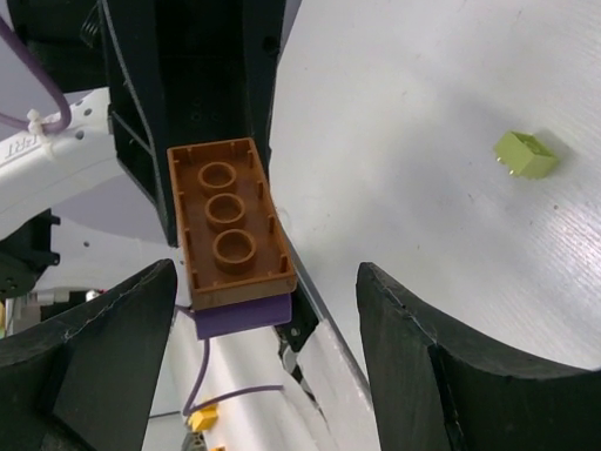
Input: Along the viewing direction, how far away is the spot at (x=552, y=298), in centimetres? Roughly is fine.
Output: 35 cm
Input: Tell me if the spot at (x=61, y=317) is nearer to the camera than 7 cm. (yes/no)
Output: No
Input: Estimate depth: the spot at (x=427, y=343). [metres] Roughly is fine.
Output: 0.08 m
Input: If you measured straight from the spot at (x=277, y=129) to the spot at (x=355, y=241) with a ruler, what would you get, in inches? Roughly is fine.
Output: 10 in
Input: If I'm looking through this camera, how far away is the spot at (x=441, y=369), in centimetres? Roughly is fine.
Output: 7 cm
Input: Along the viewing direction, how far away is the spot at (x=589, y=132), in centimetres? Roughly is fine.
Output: 33 cm
